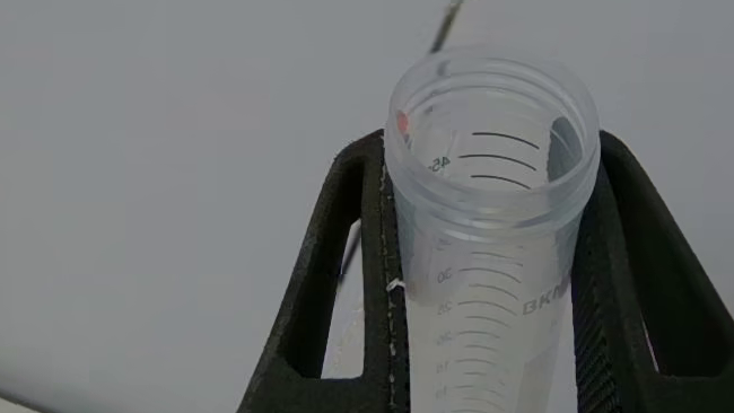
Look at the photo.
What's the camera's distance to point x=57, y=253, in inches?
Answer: 17
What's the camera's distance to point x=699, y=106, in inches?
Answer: 13
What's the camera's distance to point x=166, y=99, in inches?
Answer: 14
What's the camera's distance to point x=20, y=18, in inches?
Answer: 14
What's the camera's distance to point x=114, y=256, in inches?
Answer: 17
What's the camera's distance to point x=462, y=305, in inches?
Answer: 6
